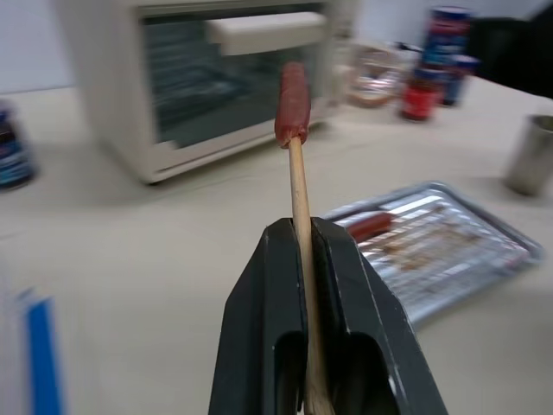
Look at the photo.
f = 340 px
Estimate the distance between the camera and the point at (390,84).
approx. 0.629 m

How far from the camera would you say the sausage at (292,104) is?
approx. 0.141 m

The skewer at (299,194) is how far from the camera?
approx. 0.101 m

What's the depth of the point at (308,227) in this frame?
approx. 0.089 m

For the log: distance between the sausage at (292,104) and the skewer at (299,194)?
approx. 0.056 m

Could you estimate how far the point at (356,76) is from the camera?
approx. 0.623 m

Give me the range from the camera to the point at (399,79).
approx. 0.621 m

